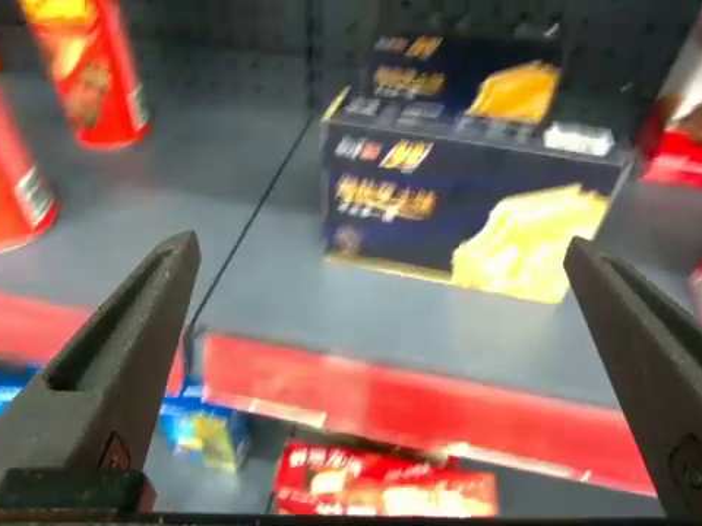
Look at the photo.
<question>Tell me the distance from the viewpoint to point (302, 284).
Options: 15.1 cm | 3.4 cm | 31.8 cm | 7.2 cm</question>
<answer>31.8 cm</answer>
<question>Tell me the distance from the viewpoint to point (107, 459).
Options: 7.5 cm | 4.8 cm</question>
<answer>7.5 cm</answer>
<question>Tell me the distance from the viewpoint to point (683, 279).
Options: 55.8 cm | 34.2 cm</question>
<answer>34.2 cm</answer>
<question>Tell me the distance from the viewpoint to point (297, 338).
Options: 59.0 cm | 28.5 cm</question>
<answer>28.5 cm</answer>
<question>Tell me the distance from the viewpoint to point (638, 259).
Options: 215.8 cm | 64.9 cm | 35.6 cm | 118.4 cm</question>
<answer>35.6 cm</answer>
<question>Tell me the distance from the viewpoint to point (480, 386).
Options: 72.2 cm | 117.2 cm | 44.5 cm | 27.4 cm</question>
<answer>27.4 cm</answer>
